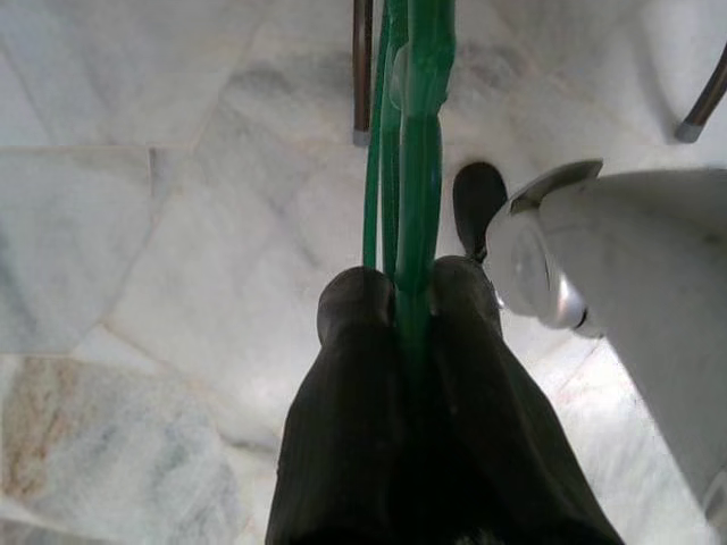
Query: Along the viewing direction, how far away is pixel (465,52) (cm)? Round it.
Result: Depth: 56 cm.
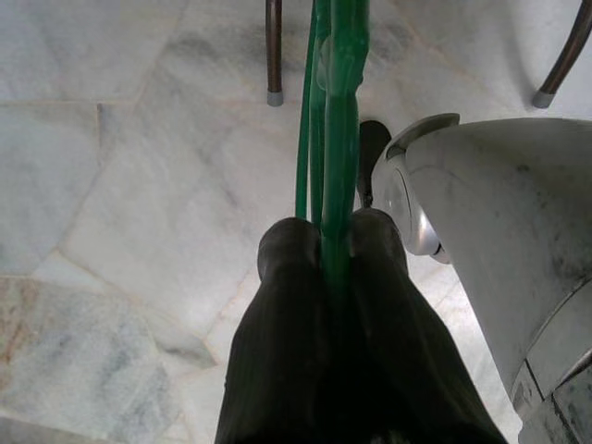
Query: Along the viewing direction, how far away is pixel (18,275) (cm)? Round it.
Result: Depth: 69 cm.
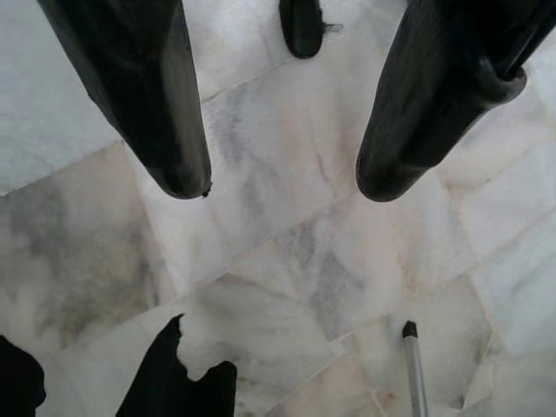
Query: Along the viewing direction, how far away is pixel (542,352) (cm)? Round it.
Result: Depth: 78 cm.
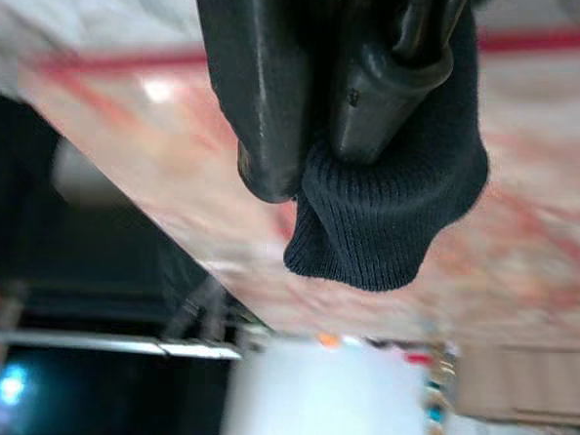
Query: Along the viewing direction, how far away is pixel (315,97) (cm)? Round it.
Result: Depth: 6 cm.
